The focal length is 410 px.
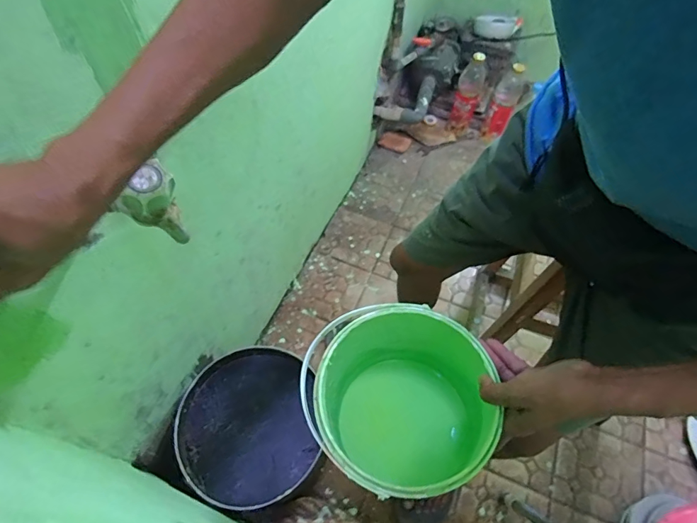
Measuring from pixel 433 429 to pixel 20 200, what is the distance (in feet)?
1.676

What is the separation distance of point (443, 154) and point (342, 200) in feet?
1.496

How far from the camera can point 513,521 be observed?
36.84 inches

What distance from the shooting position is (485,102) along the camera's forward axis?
1.631m

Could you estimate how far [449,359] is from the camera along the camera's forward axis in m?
0.599

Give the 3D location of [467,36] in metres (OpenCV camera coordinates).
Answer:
(0.458, -0.862, 1.562)

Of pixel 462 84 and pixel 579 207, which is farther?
pixel 462 84

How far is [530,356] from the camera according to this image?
1.125m

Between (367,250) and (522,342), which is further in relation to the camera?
(367,250)

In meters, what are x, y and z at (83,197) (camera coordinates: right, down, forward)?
(-0.167, -0.040, 0.256)

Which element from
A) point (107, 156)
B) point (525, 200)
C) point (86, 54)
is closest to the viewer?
point (107, 156)

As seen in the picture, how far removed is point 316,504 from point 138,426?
1.516 feet

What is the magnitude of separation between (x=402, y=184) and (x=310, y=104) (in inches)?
24.45

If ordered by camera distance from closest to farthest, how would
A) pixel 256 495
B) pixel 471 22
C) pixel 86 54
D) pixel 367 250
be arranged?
pixel 86 54, pixel 256 495, pixel 367 250, pixel 471 22

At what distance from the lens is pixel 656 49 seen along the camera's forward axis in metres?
0.219

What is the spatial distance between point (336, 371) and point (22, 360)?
339 millimetres

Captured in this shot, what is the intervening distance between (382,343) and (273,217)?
1.564 feet

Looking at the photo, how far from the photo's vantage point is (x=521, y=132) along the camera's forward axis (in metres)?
0.503

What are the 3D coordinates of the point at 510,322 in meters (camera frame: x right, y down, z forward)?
(0.338, 0.126, 0.851)

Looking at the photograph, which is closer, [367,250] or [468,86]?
[367,250]

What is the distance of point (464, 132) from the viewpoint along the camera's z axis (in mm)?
1582

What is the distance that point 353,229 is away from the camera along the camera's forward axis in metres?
1.353

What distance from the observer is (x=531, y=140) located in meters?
0.488
